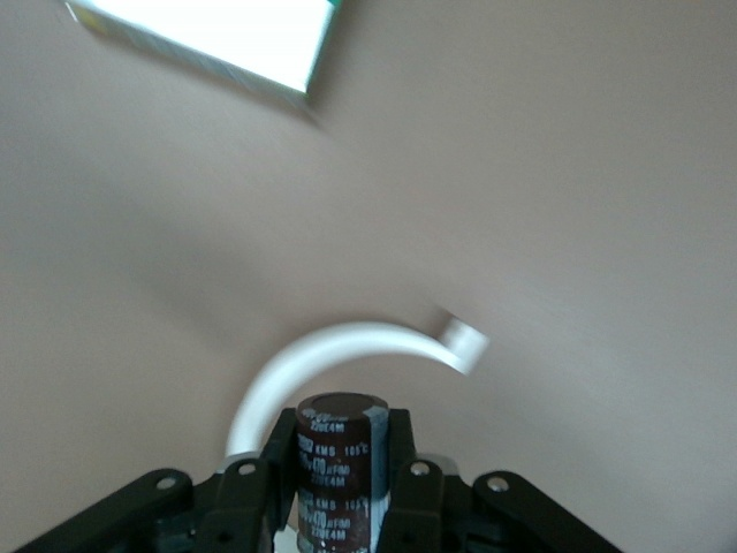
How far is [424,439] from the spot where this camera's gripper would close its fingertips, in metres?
0.134

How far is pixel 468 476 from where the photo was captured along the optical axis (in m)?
0.291

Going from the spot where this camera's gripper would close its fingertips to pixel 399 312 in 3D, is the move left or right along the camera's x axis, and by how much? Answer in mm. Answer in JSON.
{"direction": "right", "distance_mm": 27}

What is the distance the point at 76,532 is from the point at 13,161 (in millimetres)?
234

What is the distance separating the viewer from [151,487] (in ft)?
0.352

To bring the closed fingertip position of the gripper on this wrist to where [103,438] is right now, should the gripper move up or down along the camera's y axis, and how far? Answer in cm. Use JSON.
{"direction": "down", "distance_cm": 3.2}

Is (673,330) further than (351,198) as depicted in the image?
Yes

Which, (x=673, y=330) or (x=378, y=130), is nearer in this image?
(x=378, y=130)

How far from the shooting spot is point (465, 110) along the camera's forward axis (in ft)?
0.851

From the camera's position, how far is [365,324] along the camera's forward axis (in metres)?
0.271

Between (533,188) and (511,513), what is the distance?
0.697 ft

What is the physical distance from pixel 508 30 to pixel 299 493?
10.28 inches

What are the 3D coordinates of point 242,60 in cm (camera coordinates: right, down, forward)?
(-6.1, -10.5, 21.0)

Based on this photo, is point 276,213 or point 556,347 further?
point 556,347

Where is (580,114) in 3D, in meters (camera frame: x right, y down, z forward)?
(0.125, -0.100, 0.265)

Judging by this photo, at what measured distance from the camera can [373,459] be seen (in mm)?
135

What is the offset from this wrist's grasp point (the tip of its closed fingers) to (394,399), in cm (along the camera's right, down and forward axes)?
(2.4, 1.1, 11.5)

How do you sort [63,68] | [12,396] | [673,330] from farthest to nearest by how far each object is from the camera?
1. [673,330]
2. [12,396]
3. [63,68]

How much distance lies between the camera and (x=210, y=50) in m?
0.208

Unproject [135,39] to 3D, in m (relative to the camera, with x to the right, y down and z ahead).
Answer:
(-0.123, -0.126, 0.230)

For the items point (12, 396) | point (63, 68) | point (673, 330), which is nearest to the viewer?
point (63, 68)

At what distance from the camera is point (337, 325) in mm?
270

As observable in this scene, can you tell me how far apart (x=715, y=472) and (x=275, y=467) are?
1.089ft

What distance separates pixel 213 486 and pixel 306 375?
0.155m

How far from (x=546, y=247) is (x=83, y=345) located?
28.2cm

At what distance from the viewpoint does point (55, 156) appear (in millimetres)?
243

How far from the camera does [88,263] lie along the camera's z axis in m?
0.252
